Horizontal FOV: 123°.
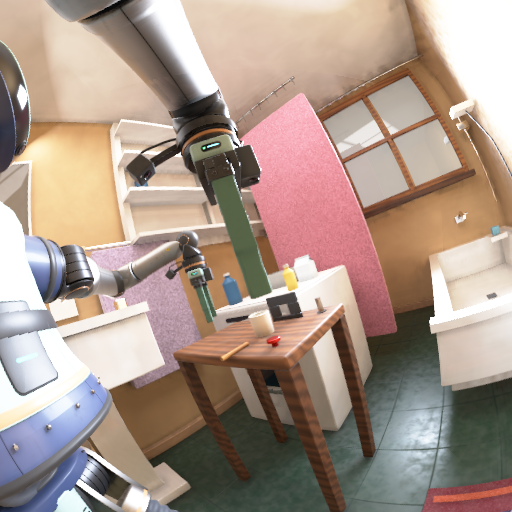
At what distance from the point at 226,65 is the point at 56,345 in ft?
7.020

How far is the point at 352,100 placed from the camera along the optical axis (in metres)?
2.160

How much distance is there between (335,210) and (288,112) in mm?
947

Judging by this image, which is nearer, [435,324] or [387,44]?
[435,324]

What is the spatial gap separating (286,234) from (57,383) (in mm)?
1933

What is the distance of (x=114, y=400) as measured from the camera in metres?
1.147

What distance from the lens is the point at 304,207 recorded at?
1865 millimetres

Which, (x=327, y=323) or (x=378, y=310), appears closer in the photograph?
(x=327, y=323)

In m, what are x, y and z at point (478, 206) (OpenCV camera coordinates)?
(2.257, -0.502, 1.628)

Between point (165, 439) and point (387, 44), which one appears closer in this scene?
point (165, 439)

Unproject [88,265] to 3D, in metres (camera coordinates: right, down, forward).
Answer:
(-0.344, 0.020, 0.405)

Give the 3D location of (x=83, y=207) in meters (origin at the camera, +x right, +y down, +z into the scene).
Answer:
(-1.234, -0.347, 1.369)

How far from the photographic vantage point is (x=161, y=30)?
9.7 centimetres

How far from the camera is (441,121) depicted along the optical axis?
1609 mm

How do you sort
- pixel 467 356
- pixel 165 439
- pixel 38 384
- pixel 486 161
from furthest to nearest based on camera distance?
pixel 486 161, pixel 165 439, pixel 467 356, pixel 38 384

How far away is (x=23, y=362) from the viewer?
14.6 centimetres

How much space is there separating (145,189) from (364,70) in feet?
8.396

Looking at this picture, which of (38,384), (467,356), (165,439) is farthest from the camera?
(165,439)

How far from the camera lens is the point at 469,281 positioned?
1.587 metres

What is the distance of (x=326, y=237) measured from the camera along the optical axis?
1.788m

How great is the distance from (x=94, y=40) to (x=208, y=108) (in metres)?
1.648

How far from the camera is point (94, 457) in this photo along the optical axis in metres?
0.290

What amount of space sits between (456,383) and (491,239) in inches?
58.50
